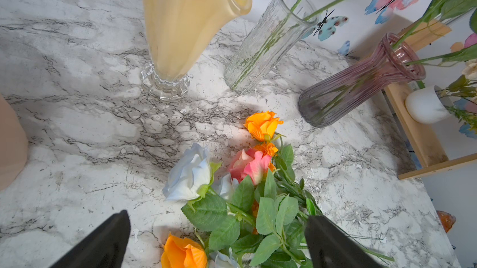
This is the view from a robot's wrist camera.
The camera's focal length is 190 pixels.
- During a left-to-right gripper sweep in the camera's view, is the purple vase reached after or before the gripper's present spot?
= after
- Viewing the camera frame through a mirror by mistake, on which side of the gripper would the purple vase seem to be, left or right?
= left
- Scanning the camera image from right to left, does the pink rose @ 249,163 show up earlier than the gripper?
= yes
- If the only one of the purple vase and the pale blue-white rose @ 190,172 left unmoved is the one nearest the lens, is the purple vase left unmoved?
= no
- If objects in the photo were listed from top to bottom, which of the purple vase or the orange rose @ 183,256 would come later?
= the orange rose
